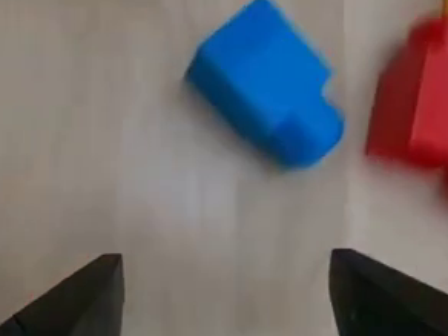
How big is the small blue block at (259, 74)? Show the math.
Actual size ≈ 5.8 cm
Edges: (220, 29), (327, 152)
Size in pixels = √((327 - 220)² + (152 - 29)²) = 163 px
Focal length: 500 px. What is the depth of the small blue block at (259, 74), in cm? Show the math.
Depth = focal length × actual size / size in pixels = 500 × 5.8 / 163 = 17.8 cm
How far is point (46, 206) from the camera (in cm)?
18.6
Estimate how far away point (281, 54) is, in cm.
17.3
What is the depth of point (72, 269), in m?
0.185
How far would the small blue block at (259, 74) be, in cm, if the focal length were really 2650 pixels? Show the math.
Depth = focal length × actual size / size in pixels = 2650 × 5.8 / 163 = 94.3 cm
